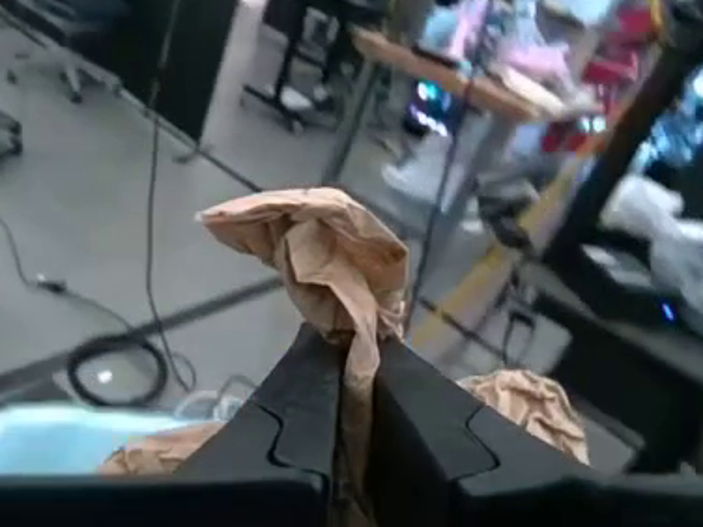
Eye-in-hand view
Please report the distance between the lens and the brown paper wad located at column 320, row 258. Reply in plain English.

The depth of the brown paper wad located at column 320, row 258 is 10 cm.

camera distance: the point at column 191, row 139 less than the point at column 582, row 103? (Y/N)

N

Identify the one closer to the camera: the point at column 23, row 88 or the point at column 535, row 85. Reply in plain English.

Measured from the camera, the closer of the point at column 23, row 88 and the point at column 535, row 85 is the point at column 535, row 85.

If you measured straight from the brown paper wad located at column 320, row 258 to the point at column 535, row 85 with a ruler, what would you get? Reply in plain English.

The point at column 535, row 85 lies at a distance from the brown paper wad located at column 320, row 258 of about 235 cm.

